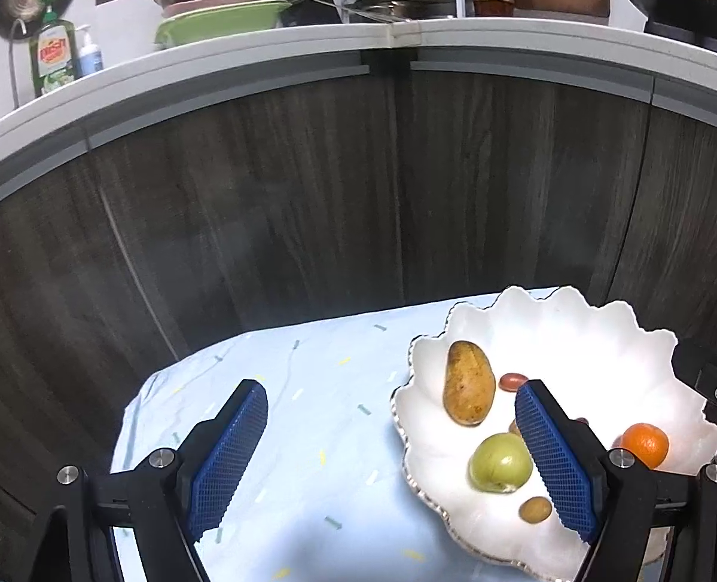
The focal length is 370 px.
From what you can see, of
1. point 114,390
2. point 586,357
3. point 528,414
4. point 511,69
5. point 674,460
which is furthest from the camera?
point 114,390

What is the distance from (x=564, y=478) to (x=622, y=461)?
0.049 feet

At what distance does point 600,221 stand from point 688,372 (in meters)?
0.34

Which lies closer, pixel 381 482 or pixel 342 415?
pixel 381 482

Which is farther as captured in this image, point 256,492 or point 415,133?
point 415,133

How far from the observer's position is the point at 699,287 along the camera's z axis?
293mm

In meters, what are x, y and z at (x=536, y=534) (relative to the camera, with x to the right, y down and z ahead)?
(0.127, 0.183, 0.205)

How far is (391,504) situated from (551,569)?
0.447ft

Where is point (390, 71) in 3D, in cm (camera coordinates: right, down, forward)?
(4.3, -34.2, 49.8)

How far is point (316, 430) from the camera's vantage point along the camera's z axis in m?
0.32

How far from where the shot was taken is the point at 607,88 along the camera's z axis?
285mm

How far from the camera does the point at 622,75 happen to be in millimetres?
264

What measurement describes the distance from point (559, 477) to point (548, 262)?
451 mm

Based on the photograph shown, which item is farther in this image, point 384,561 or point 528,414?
point 384,561

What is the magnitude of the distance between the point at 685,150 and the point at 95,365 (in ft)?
2.38

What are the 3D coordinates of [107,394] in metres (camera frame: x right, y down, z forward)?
(-0.338, 0.138, 0.394)

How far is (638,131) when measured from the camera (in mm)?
282

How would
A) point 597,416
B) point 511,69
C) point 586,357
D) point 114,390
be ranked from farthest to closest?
point 114,390
point 511,69
point 586,357
point 597,416

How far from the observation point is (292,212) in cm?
50.0

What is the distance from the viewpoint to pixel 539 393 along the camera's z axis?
0.10m

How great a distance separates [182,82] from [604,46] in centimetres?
44.6

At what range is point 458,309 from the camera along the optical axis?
1.096 ft

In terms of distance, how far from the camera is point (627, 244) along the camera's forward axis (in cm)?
35.5
